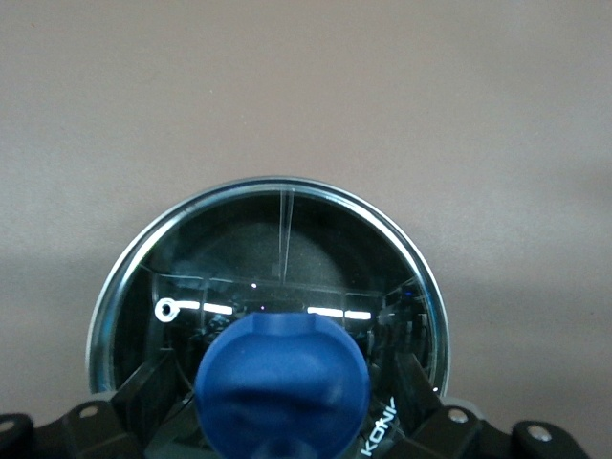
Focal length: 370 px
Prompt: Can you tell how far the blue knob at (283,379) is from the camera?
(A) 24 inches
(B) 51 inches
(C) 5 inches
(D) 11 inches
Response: C

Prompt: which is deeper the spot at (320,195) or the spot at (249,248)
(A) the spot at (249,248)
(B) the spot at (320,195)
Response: A

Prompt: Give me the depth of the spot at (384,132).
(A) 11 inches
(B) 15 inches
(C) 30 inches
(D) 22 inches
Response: A

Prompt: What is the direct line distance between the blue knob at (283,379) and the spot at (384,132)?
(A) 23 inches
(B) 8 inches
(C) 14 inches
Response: B

